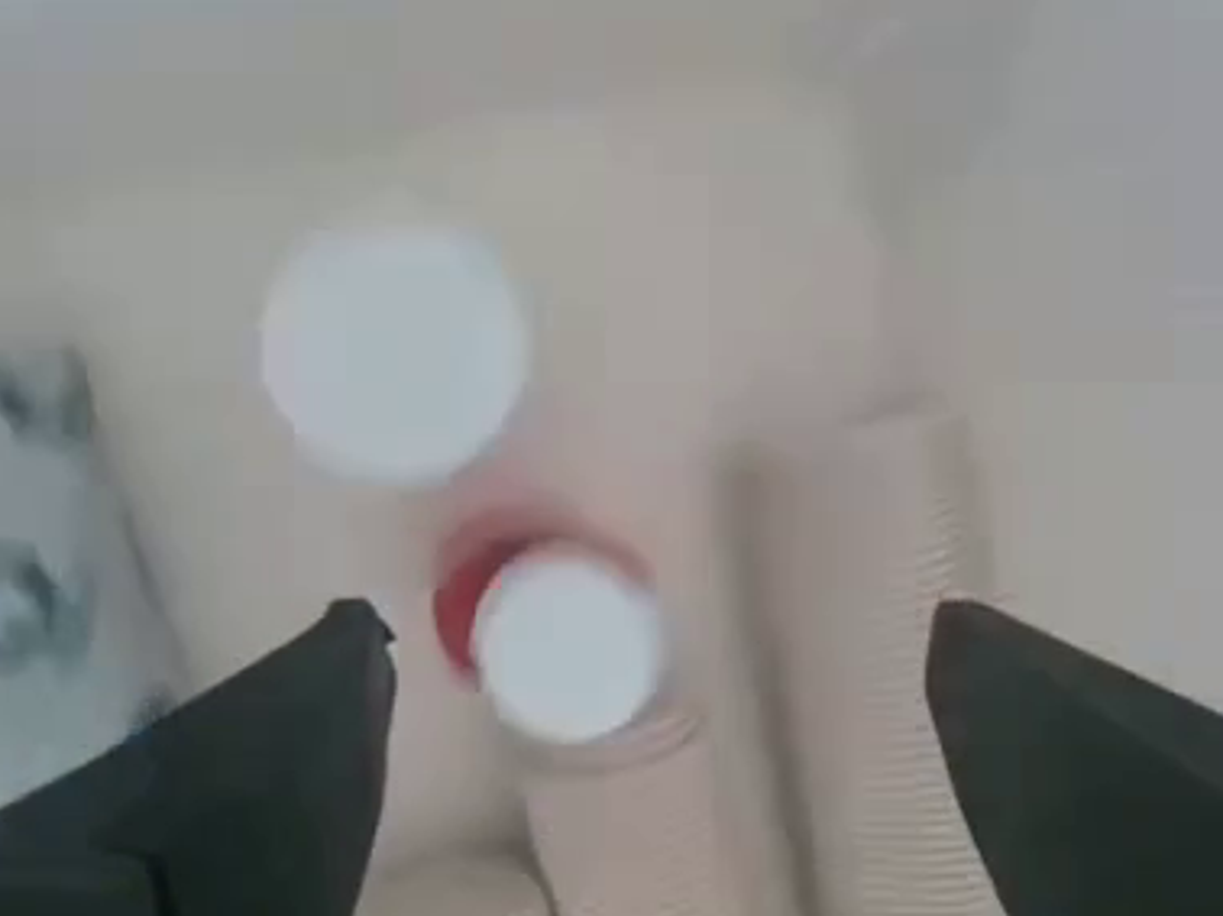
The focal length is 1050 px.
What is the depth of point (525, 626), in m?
0.169
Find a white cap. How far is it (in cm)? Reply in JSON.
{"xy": [393, 341], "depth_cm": 17.0}
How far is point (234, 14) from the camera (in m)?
0.256
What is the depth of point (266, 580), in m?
0.263
